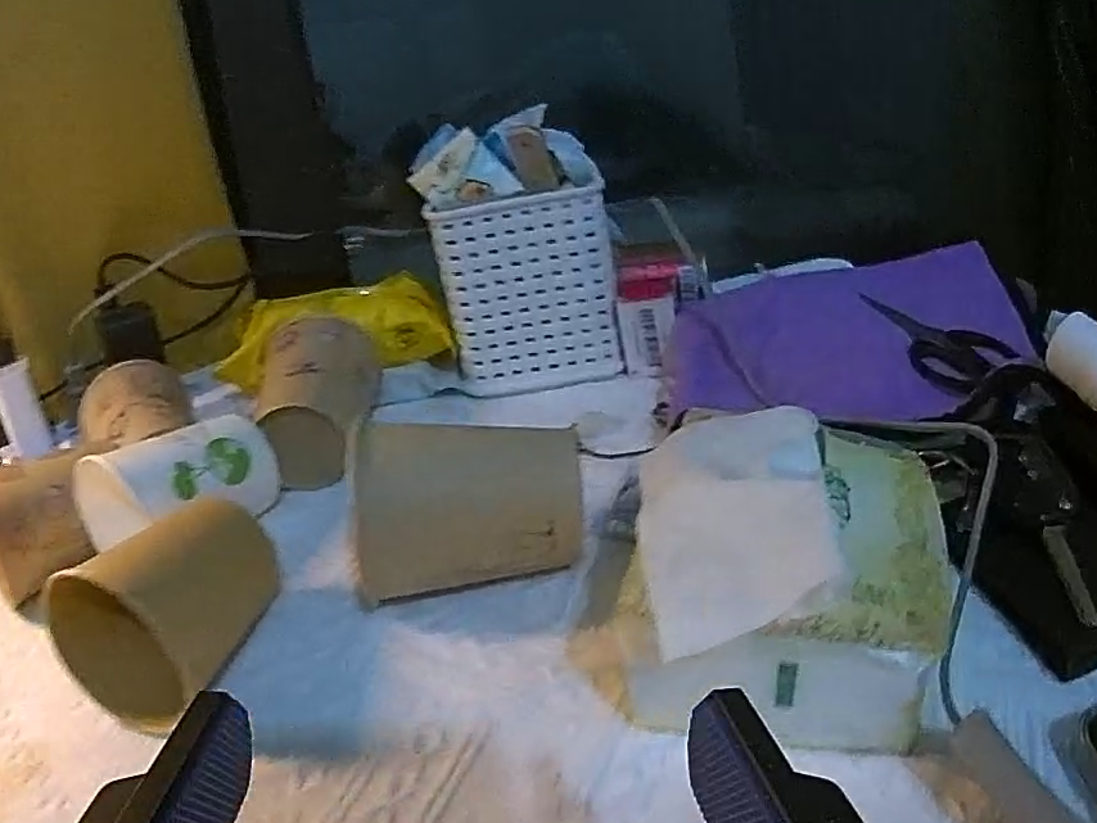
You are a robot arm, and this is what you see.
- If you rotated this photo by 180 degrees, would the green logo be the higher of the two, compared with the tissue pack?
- no
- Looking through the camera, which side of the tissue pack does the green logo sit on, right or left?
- left
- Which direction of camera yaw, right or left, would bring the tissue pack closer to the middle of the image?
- right
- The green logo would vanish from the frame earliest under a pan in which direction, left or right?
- right
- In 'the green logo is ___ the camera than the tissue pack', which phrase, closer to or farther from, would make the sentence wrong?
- closer to
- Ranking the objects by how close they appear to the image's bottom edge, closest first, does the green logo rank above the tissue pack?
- no
